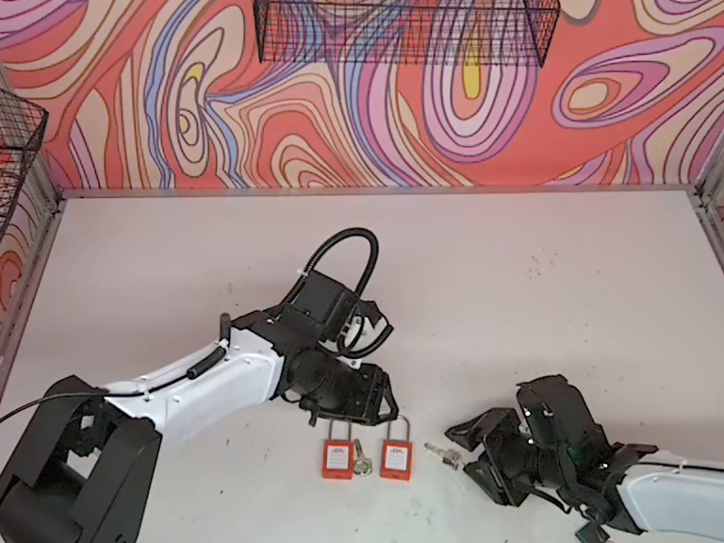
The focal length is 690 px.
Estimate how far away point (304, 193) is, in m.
1.283
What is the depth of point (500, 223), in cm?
121.8
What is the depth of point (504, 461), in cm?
80.1
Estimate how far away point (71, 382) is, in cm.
50.3
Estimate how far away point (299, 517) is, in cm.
87.4
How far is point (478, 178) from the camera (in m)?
1.273
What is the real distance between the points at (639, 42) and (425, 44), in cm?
33.0
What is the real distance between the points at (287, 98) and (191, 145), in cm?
19.5
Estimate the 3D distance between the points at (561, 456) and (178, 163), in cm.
82.4
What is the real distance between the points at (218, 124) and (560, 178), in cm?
62.8
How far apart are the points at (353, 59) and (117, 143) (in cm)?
43.8
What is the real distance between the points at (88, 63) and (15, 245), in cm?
33.5
